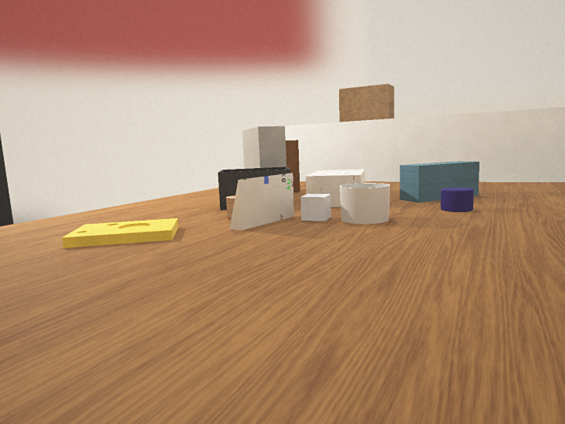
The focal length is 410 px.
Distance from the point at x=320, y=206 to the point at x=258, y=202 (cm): 8.4cm
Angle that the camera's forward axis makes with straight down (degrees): 81°
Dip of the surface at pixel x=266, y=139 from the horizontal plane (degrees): 90°
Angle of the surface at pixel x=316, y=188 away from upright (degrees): 0°
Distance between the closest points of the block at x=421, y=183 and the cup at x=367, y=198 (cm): 14.4cm
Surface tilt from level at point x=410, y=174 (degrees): 90°
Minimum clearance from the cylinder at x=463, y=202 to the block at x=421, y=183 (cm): 6.7cm
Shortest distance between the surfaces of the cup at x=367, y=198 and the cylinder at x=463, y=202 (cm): 9.8cm
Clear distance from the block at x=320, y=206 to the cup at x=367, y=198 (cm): 1.7cm
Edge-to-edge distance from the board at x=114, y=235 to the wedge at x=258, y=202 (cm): 6.8cm
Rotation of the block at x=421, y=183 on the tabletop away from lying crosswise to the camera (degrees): 23°
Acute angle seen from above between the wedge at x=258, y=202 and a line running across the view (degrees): 52°
